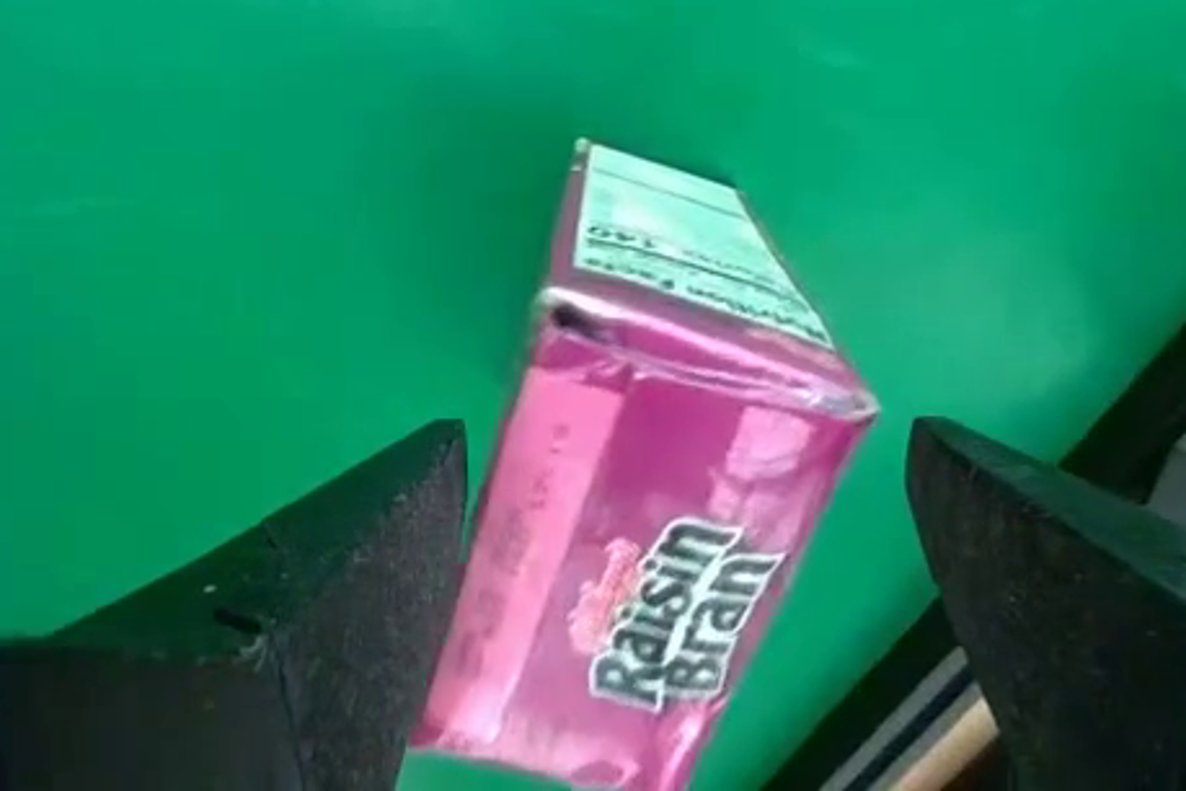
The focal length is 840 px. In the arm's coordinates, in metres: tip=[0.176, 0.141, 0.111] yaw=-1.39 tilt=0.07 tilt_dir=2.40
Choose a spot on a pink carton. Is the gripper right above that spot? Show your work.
Pink carton: pixel (693, 407)
Where the gripper would land: (707, 466)
Gap right in the picture: about -0.002 m
Gap up in the picture: about 0.013 m
Picture right, in the arm's axes = (cos(yaw), sin(yaw)) = (cos(-1.39), sin(-1.39)) = (0.180, -0.984)
Picture up, in the arm's axes = (-sin(yaw), cos(yaw)) = (0.984, 0.180)
Move = gap right * picture right + gap up * picture up = -0.002 * (0.180, -0.984) + 0.013 * (0.984, 0.180) = (0.012, 0.004) m
Goal = tip + move = (0.176, 0.141) + (0.012, 0.004) = (0.188, 0.145) m
Distance to move = sqrt(0.012^2 + 0.004^2) = 0.013 m
Lined up (within 0.02 m)? 0.013 < 0.02, so yes
